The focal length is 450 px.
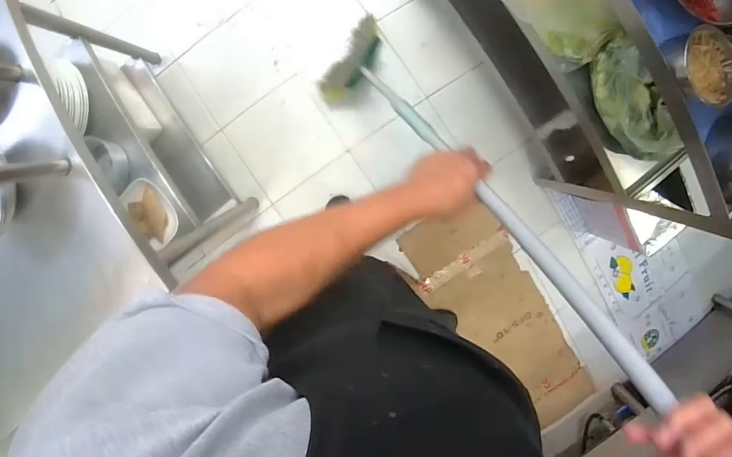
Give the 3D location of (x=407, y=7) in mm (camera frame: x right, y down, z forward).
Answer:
(129, -741, 1366)

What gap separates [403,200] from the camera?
50.7 cm

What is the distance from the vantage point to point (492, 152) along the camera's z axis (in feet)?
4.383

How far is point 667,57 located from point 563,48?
1.065ft

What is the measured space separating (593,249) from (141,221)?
1.493m

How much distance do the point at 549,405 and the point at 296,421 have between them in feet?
5.674

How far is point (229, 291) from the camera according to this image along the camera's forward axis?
38.1 centimetres

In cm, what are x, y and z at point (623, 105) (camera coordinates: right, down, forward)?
(47.8, -23.2, 71.3)

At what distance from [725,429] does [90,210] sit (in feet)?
2.459

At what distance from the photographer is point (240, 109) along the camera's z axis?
1.429 m

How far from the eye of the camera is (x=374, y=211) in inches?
19.10

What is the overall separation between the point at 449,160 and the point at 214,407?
1.468 feet

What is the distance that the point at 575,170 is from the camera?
1.260 m

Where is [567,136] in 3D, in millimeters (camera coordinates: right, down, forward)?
(599, -276, 1216)

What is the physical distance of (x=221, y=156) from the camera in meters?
1.456

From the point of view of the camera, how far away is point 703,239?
1474mm

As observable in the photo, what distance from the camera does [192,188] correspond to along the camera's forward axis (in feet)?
4.069
